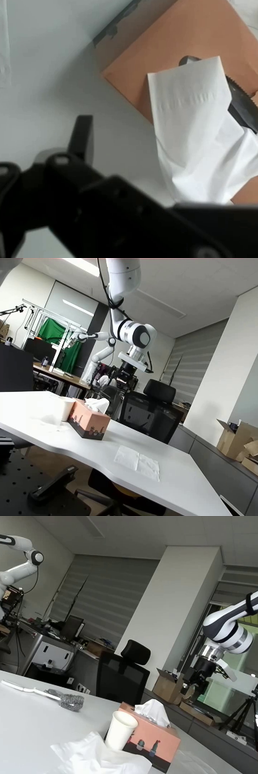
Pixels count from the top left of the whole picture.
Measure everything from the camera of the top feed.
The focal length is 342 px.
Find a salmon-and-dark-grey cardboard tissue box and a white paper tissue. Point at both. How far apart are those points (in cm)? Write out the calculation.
Salmon-and-dark-grey cardboard tissue box: at (186, 24), depth ≈ 27.1 cm
White paper tissue: at (195, 127), depth ≈ 25.8 cm
Gap in the image plane ≈ 8.0 cm
Depth gap = 27.1 - 25.8 = 1.3 cm
Distance = √(gap in the image plane² + depth gap²) = √(8.0² + 1.3²) = 8.1 cm
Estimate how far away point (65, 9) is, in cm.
37.5
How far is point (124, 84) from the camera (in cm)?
28.3
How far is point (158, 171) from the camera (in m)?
0.462
